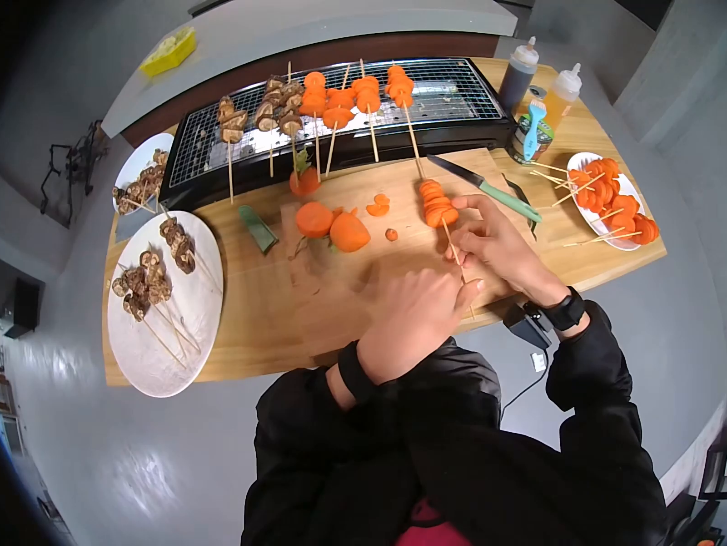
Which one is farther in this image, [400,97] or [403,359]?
[400,97]

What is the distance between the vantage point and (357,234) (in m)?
0.34

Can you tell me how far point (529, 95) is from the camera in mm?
467

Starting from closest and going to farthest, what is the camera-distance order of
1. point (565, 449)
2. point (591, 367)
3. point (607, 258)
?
1. point (591, 367)
2. point (565, 449)
3. point (607, 258)

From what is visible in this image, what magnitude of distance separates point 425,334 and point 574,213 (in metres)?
0.36

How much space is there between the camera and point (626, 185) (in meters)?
0.33

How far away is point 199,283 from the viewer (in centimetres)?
36.9

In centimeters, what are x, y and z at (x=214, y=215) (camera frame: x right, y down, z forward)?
(-26.1, -9.7, 42.9)

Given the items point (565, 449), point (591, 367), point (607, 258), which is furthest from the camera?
point (607, 258)

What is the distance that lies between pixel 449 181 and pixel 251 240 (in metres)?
0.30

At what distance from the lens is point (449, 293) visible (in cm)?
24.7

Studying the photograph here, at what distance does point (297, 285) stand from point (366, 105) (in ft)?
0.90

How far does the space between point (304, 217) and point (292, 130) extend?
14.4 centimetres

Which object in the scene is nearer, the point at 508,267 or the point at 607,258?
the point at 508,267

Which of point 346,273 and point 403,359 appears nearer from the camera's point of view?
point 403,359

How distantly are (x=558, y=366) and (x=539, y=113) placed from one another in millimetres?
395

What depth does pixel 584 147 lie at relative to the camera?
39.4cm

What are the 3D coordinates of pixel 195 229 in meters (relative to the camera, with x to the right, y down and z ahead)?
(-0.275, -0.069, 0.393)

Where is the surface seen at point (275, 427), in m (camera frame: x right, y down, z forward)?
(-0.096, 0.160, 0.251)

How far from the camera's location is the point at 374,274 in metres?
0.35

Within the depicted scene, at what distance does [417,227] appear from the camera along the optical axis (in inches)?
14.25

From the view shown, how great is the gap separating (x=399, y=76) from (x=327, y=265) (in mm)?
313

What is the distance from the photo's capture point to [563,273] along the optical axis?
1.155ft
